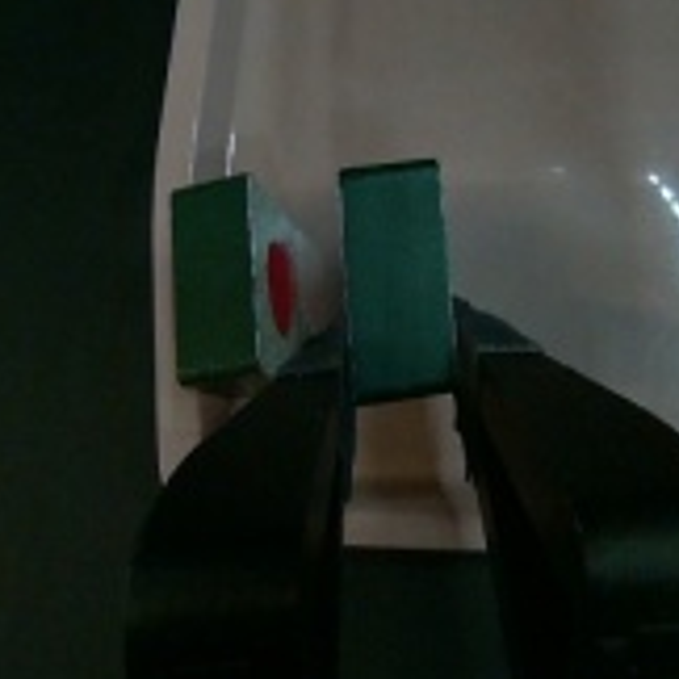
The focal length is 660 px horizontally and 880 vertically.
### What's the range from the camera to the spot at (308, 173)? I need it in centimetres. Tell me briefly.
That's 19.6 centimetres.

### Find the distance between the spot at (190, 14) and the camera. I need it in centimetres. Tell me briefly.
Looks like 19.7 centimetres.

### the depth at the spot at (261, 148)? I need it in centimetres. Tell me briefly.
It's about 20.0 centimetres away.

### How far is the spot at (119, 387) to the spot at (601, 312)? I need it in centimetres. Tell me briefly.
I get 13.8 centimetres.

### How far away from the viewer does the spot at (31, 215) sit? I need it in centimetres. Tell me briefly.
Roughly 21.1 centimetres from the viewpoint.

